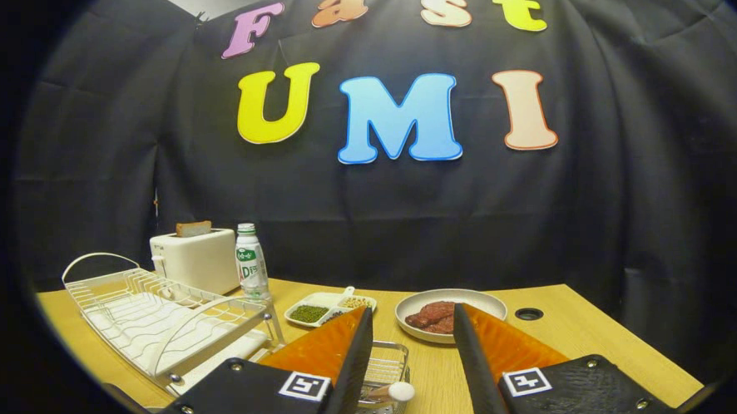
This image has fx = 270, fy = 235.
Could you check if the plastic bottle at 250,263 is closer to the camera than 9 inches?
No.
Could you check if the table at 590,332 is closer to the camera than 5 inches?
No.
Could you check if the pale round plate at 486,302 is closer to the camera than 13 inches?
No.
Could you check if the white toaster at 195,259 is closer to the camera than 34 inches?
Yes.
Could you check if pixel 447,234 is closer to the camera than 10 inches?
No.
